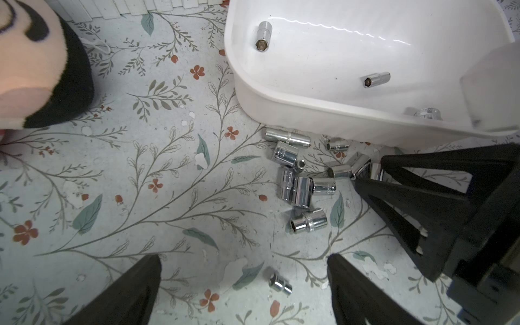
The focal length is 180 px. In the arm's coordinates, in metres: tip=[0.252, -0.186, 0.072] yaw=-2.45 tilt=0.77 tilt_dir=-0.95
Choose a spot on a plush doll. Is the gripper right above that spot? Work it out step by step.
Plush doll: at (46, 73)
Where the gripper would land: (242, 245)
Error right in the image ~ -0.135 m
Error up in the image ~ 0.109 m
Image right, in the arm's axes = (cos(yaw), sin(yaw)) = (cos(-2.45), sin(-2.45)) = (-0.770, -0.638)
Image up, in the arm's axes = (-sin(yaw), cos(yaw)) = (0.638, -0.770)
Move = error right * image right + error up * image up = -0.135 * (-0.770, -0.638) + 0.109 * (0.638, -0.770) = (0.173, 0.002) m
Goal = tip + move = (0.252, -0.186) + (0.173, 0.002) = (0.425, -0.184) m
Length of the move = sqrt(0.173**2 + 0.002**2) = 0.173 m
Lined up (within 0.02 m)? 0.173 >= 0.02, so no
